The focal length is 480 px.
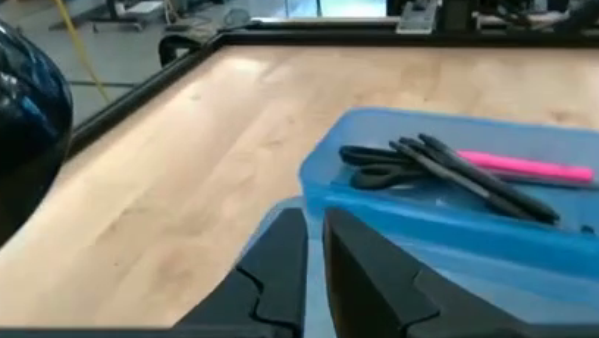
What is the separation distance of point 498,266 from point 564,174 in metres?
0.124

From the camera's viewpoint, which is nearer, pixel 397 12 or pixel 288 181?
pixel 288 181

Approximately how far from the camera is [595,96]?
0.519 m

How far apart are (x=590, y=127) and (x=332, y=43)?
1.281 feet

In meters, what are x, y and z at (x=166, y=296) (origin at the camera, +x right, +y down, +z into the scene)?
(-0.086, 0.081, 0.306)

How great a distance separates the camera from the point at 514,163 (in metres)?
0.392

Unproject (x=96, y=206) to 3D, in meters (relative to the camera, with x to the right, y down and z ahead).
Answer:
(-0.175, 0.032, 0.398)

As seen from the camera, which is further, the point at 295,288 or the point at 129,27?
the point at 129,27

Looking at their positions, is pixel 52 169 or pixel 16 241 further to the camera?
pixel 16 241

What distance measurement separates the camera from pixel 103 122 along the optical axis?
526 mm

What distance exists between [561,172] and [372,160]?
0.466ft

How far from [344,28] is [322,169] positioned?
17.73 inches

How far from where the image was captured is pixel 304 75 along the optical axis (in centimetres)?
63.4

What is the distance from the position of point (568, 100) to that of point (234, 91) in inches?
14.90

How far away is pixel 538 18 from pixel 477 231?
1.774 ft

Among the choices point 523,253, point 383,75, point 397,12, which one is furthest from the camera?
point 397,12

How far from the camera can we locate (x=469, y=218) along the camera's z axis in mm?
303

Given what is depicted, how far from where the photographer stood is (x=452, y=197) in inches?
14.64

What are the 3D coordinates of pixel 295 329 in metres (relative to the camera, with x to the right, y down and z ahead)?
(-0.001, 0.020, 0.061)

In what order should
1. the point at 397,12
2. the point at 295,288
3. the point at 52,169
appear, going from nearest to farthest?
the point at 295,288, the point at 52,169, the point at 397,12

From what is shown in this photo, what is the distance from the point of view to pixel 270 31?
2.565 ft

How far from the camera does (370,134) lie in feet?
1.417

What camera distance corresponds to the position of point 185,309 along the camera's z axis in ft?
0.969
